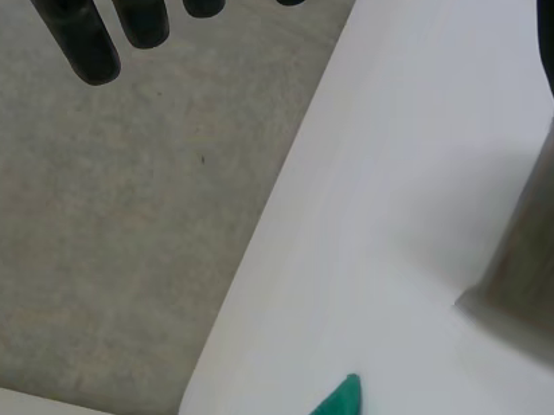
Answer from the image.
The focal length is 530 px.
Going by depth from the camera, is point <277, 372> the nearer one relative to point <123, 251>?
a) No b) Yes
b)

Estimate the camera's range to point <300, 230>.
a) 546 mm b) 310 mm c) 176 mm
a)

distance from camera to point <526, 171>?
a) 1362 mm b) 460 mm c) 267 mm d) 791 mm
c)

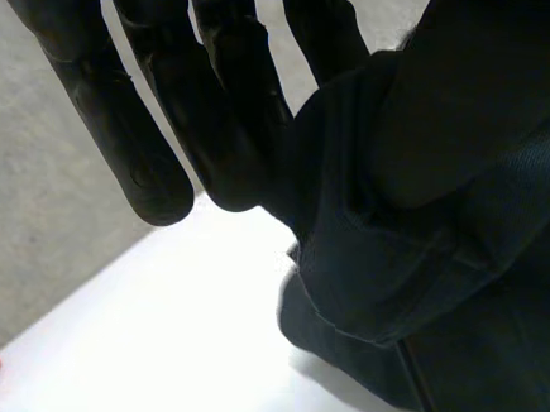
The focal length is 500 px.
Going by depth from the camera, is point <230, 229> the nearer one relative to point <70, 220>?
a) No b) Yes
b)

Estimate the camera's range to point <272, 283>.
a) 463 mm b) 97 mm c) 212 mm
a)

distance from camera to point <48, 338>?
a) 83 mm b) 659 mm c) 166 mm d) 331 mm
b)

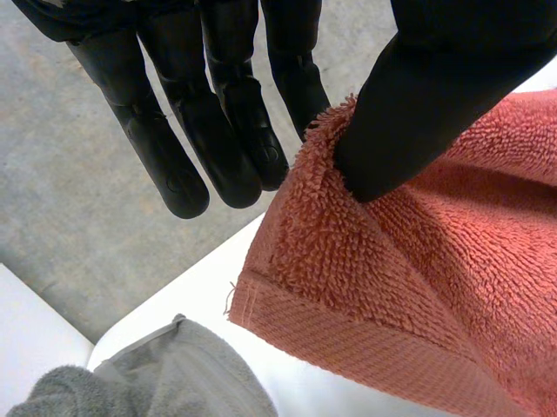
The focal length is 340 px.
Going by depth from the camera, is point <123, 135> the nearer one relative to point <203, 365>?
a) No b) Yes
a)

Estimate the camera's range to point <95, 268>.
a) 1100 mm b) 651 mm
b)

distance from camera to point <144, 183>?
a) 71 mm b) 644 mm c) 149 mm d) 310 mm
b)

